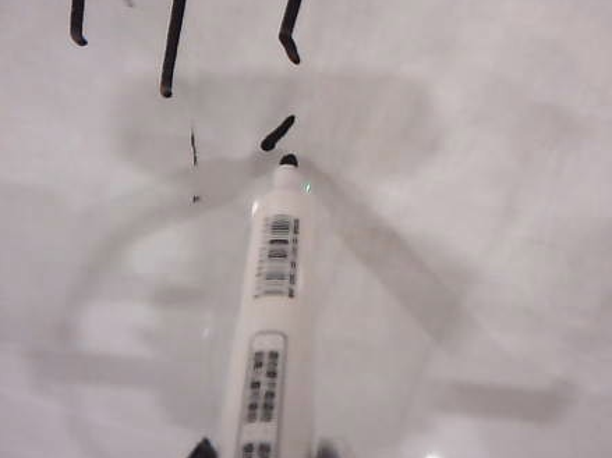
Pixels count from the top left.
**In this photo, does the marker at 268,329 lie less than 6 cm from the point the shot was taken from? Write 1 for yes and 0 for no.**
0

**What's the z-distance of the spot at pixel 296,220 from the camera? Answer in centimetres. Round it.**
13 cm.

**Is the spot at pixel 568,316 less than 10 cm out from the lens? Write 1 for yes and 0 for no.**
0

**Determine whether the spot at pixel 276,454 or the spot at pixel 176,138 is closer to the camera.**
The spot at pixel 276,454.

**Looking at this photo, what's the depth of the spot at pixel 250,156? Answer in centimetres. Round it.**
17 cm.

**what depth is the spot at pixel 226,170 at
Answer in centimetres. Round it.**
17 cm.

